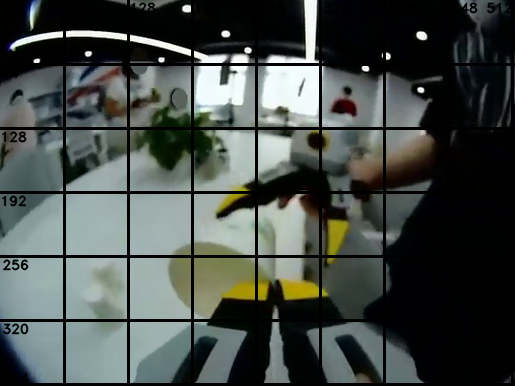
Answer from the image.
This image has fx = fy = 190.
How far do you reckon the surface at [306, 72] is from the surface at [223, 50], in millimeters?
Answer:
2488
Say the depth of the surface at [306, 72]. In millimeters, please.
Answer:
4419
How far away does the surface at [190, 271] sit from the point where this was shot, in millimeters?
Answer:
106
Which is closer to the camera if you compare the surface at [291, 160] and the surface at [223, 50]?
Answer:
surface at [291, 160]
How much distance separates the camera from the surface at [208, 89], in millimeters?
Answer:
5102
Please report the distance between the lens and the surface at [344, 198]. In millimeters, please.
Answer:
211
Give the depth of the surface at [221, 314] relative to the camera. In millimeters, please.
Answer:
72
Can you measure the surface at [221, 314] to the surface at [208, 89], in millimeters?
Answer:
6116
